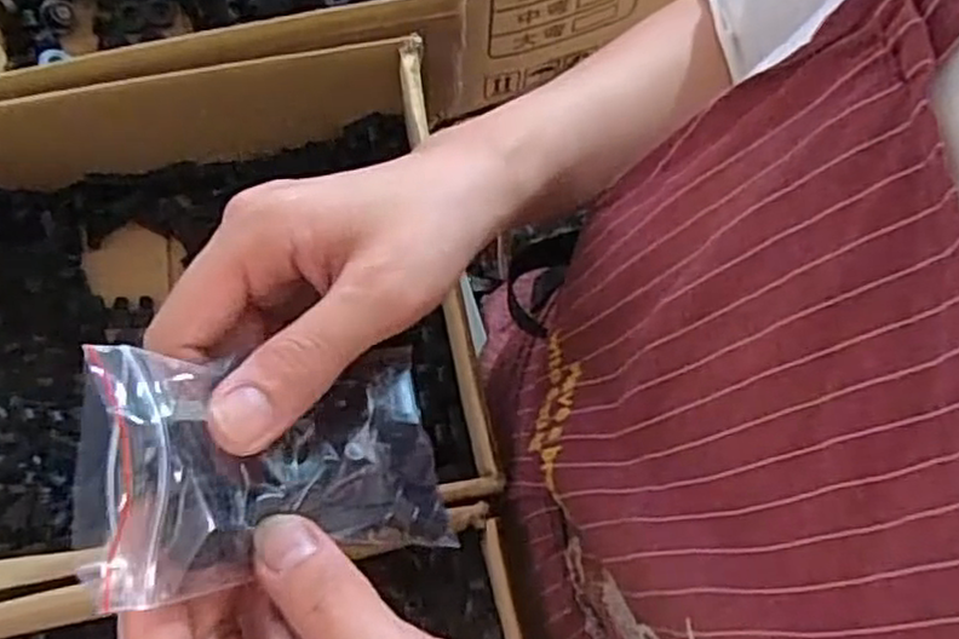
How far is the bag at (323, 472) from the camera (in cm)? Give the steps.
Edges: (73, 494), (442, 494)
True size ≈ 10.9 cm
Size in the image = 442 - 73 = 369 px
Focal length ≈ 810 px
Depth = focal length × true size / size in the image = 810 × 10.9 / 369 = 23.9 cm
